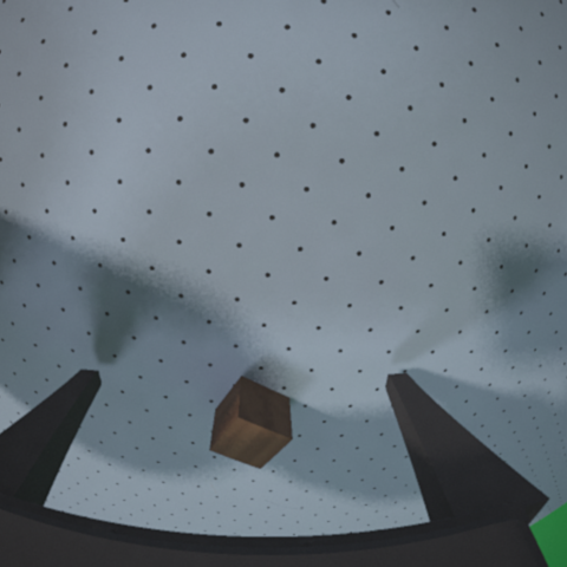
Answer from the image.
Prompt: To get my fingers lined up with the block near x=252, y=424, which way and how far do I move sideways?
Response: 0.2 inches to the right

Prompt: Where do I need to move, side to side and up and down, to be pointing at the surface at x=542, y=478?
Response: 7.3 inches to the right / 4.3 inches down

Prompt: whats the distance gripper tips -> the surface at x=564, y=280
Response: 4.8 inches

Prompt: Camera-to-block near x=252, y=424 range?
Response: 4.0 inches

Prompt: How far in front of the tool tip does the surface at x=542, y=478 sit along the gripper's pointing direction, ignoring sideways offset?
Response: 0.5 inches

